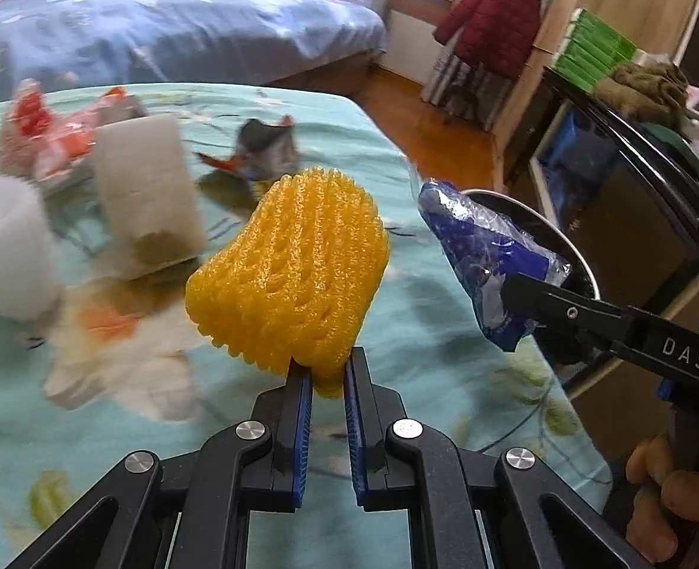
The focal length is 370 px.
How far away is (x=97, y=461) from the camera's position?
11.3cm

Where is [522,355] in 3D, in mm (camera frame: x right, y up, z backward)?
(118, -49, -228)

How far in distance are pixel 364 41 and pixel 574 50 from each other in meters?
0.897

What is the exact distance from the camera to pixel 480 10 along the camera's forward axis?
4.784 feet

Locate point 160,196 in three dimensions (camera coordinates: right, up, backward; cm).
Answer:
(-9.4, 4.4, -16.2)

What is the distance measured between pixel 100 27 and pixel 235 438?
615 mm

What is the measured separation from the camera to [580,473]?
174 mm

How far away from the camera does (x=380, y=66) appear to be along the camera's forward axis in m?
2.292

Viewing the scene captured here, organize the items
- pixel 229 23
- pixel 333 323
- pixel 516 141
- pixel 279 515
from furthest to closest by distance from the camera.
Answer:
pixel 516 141 → pixel 229 23 → pixel 279 515 → pixel 333 323

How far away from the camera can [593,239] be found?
1.649 feet

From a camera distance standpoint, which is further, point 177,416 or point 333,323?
point 177,416

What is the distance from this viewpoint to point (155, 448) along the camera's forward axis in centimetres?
12.8

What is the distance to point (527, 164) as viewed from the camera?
43.67 inches

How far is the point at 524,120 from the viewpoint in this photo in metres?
1.279

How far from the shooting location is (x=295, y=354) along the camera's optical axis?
0.316ft

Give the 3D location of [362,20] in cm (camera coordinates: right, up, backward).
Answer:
(6.9, 107.4, -121.9)

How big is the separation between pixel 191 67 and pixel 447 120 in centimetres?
178.6

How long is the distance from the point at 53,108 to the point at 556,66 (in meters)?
1.606

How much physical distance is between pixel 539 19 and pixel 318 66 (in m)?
1.450

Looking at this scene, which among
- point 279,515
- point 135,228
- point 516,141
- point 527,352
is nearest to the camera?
point 279,515

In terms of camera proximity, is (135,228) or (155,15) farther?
(155,15)

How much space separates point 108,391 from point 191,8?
71.7 centimetres

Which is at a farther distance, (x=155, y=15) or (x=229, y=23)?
(x=229, y=23)
